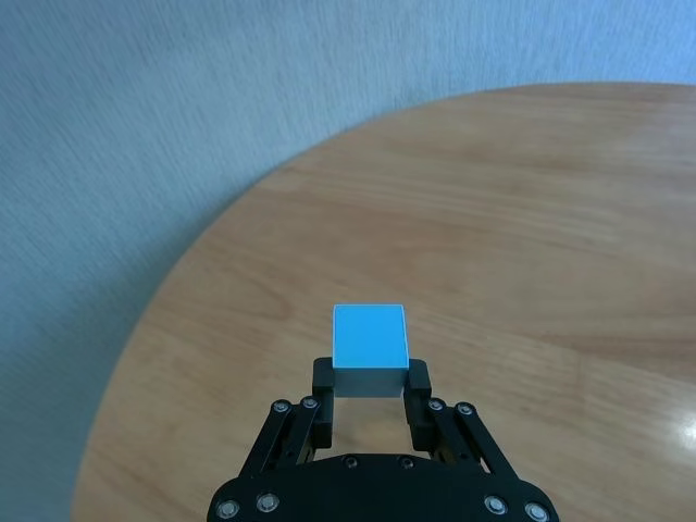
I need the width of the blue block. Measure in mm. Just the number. 29
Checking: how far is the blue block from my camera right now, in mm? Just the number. 170
